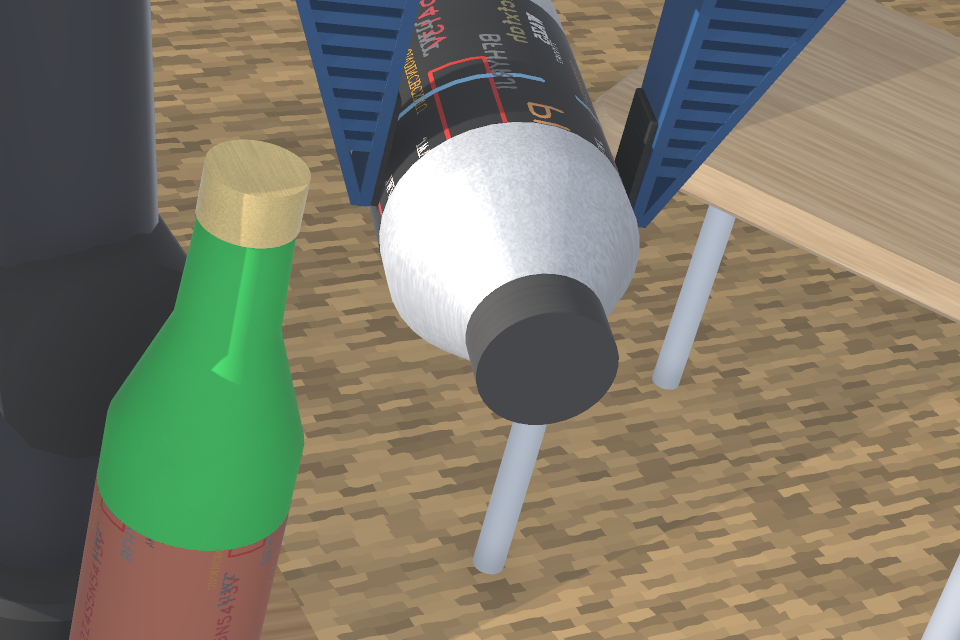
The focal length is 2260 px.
how far is pixel (582, 155) from the bottle at pixel (204, 426) in real life
0.21 metres
Tell me the distance between the camera and the bottle at pixel (204, 426).
0.65 metres
Estimate how far from the lens pixel (17, 327) is.
0.68 metres
what depth is pixel (614, 325) at
2.35 metres
